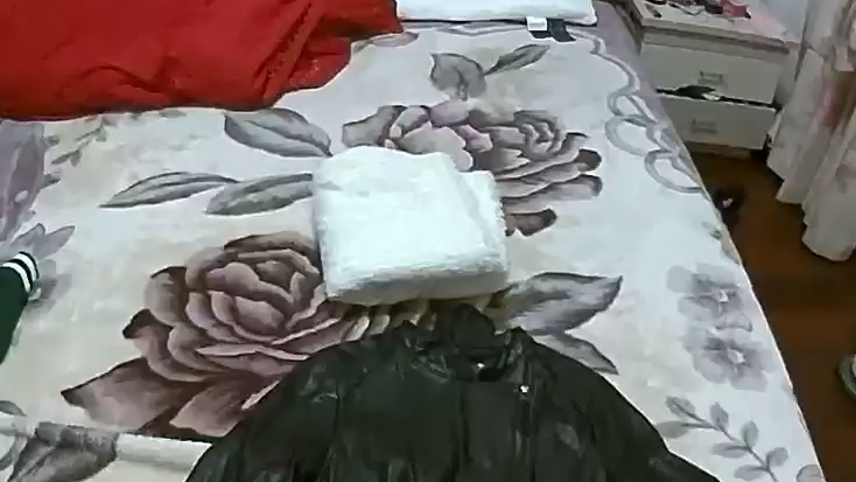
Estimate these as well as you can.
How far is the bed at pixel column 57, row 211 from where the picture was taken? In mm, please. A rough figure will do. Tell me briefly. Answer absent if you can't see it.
That's 1160 millimeters.

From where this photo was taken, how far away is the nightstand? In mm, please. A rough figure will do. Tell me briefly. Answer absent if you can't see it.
About 1598 millimeters from the camera.

